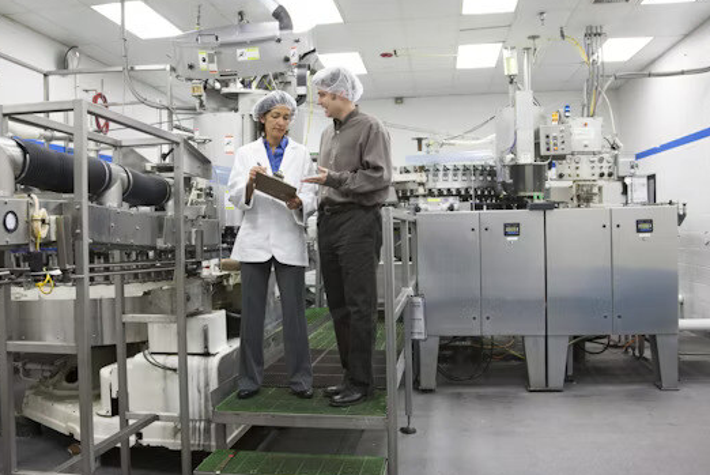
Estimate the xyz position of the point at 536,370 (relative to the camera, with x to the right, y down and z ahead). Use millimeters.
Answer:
(1215, 896, 3835)

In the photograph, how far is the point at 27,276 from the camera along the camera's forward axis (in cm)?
152

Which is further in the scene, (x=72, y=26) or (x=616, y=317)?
(x=72, y=26)

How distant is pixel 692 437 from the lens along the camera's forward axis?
296 cm

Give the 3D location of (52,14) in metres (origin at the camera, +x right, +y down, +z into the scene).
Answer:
(-2.85, -2.10, 5.18)

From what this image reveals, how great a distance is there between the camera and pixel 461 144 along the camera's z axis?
5727mm

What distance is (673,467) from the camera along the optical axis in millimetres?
2586

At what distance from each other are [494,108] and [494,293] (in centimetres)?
564

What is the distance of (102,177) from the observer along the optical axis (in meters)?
1.82

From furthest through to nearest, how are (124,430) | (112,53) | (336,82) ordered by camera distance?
(112,53) → (336,82) → (124,430)

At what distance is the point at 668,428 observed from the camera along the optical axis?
311 cm

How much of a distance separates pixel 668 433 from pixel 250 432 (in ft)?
7.23

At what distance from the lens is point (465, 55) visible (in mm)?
6914

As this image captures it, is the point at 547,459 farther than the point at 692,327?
No

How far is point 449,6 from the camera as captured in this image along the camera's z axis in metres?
5.37

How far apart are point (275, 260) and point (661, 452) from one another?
207cm

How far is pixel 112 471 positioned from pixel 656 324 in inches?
135

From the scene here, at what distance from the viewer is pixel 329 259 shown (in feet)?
7.88

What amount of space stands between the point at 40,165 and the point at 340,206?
3.74ft

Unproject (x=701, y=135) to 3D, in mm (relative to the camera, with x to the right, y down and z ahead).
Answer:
(3479, -1027, 5869)

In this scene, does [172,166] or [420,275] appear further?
[420,275]

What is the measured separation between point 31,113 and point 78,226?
17.6 inches

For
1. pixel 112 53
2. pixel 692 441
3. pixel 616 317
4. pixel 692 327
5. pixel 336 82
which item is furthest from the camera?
pixel 112 53
